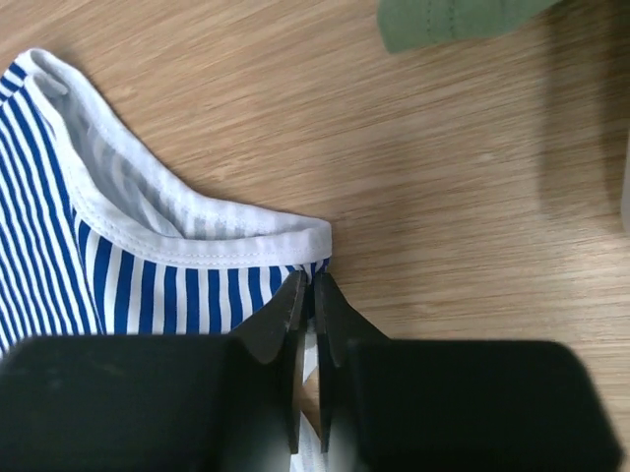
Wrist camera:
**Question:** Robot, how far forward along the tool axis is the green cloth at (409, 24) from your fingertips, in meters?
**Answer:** 0.042 meters

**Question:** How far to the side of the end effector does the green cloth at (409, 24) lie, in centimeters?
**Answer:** 3.1 centimeters right

